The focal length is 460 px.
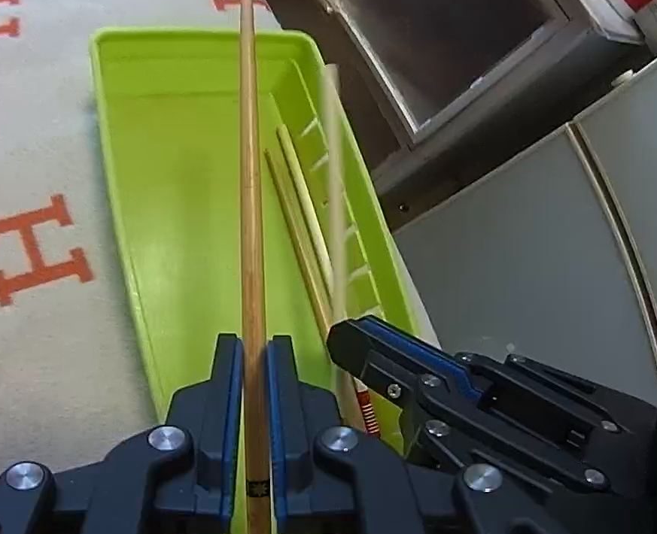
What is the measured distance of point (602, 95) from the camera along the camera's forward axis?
47.3 centimetres

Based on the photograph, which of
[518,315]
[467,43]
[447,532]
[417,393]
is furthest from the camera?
[518,315]

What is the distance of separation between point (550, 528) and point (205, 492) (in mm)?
59

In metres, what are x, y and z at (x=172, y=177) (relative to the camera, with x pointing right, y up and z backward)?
(-0.076, 0.044, -0.215)

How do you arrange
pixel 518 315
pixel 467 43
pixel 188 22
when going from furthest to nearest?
pixel 518 315 > pixel 467 43 > pixel 188 22

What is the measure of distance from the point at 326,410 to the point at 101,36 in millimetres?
181

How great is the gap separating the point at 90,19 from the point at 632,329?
0.63 m

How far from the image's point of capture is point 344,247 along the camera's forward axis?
22.7 centimetres

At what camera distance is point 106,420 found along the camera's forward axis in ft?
0.56

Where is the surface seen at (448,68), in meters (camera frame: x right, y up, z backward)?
(0.169, 0.261, -0.567)

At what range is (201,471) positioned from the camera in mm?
76

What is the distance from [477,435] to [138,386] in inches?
5.50

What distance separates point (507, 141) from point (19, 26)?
0.60 meters

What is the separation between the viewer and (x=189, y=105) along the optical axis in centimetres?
22.9

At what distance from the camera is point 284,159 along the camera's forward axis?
247 mm

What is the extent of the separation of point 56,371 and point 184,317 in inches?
2.50

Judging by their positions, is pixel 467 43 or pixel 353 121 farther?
pixel 353 121

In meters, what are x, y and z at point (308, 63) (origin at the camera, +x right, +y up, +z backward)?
(-0.009, 0.109, -0.231)

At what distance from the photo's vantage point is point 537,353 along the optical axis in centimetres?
61.6

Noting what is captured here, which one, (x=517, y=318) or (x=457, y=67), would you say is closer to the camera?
(x=457, y=67)

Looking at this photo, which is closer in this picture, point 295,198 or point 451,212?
point 295,198

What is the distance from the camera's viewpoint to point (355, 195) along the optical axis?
8.70 inches

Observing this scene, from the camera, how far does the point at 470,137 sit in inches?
24.10
